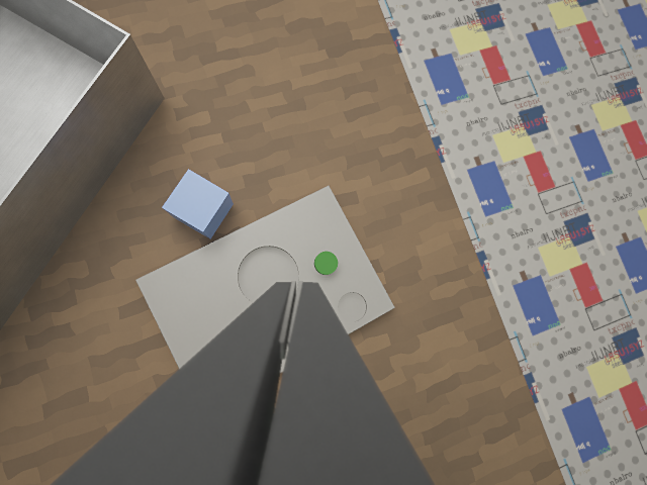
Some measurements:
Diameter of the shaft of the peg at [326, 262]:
1.9 centimeters
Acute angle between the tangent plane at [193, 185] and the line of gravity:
90 degrees
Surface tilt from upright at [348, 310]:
90 degrees
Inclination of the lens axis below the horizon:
79 degrees
